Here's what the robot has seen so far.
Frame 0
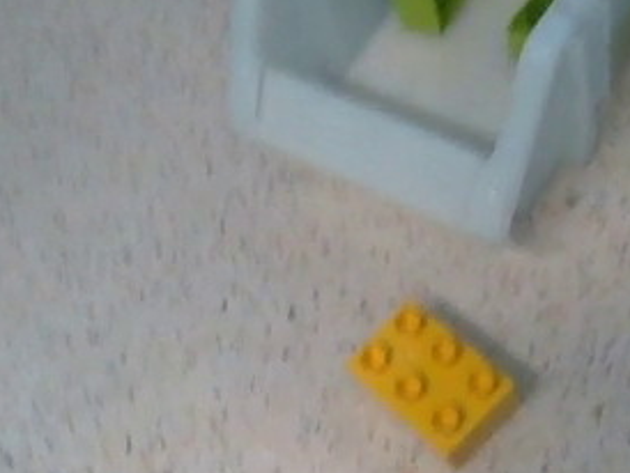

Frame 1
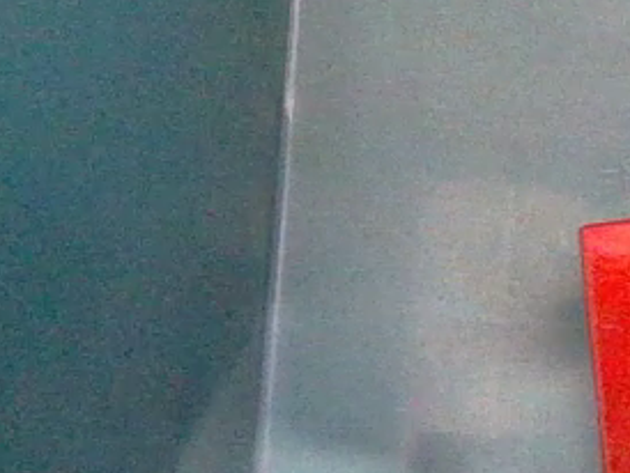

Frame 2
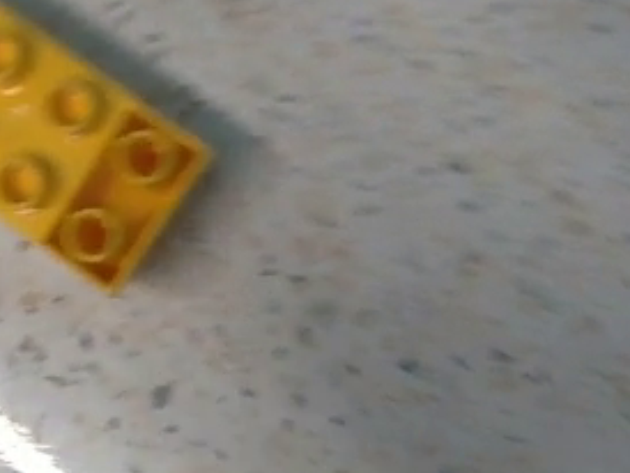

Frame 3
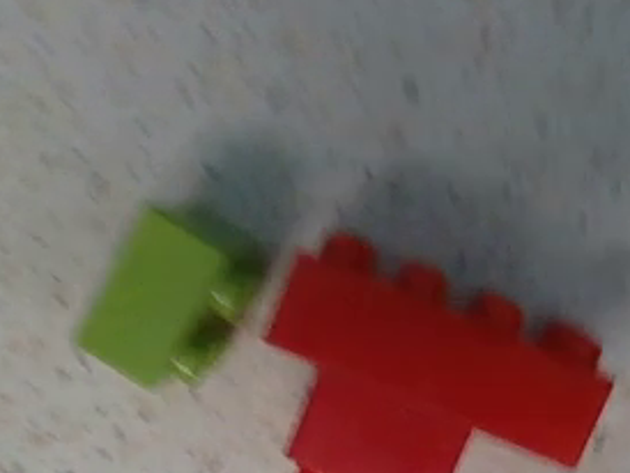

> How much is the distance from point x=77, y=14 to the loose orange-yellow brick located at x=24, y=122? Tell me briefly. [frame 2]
I'd say 3.3 cm.
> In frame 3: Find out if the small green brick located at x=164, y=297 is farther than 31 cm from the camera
No
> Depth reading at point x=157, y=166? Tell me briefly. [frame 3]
Approximately 20.4 cm.
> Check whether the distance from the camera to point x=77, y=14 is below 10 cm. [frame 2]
No
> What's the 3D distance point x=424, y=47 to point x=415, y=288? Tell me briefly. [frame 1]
Looks like 4.0 cm.
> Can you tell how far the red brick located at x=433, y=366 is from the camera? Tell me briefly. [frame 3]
Looks like 16.4 cm.
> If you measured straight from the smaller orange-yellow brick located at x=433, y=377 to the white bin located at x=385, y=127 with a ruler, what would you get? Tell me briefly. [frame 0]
About 8.5 cm, straight-line.
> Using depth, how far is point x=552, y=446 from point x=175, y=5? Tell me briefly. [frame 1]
Estimated: 8.6 cm.
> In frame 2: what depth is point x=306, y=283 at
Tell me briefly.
About 17.6 cm.
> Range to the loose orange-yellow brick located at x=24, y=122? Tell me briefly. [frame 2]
Maybe 16.3 cm.
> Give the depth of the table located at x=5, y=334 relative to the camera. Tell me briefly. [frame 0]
The depth is 36.8 cm.
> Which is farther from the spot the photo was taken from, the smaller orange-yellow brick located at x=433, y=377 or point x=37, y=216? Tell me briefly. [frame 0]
Point x=37, y=216, it's more distant.
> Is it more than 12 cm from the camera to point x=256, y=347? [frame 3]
Yes
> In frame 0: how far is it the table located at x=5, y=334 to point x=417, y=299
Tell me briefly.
Roughly 17.1 cm.
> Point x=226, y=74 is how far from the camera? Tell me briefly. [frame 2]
About 18.2 cm.
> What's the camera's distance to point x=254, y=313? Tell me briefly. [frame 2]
Somewhere near 17.6 cm.
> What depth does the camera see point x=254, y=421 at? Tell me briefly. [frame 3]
The camera is 20.2 cm from point x=254, y=421.
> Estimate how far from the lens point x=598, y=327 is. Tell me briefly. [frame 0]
Maybe 29.6 cm.
